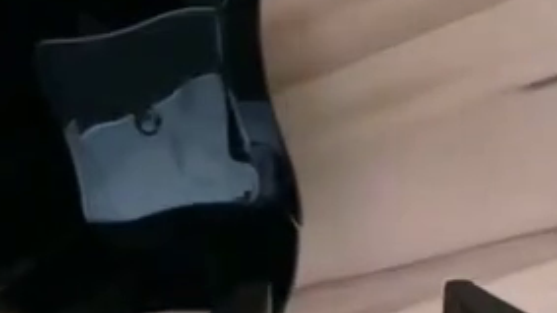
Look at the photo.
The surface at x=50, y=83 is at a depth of 17.3 centimetres.
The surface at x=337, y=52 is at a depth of 16.2 centimetres.
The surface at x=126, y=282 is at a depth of 17.0 centimetres.
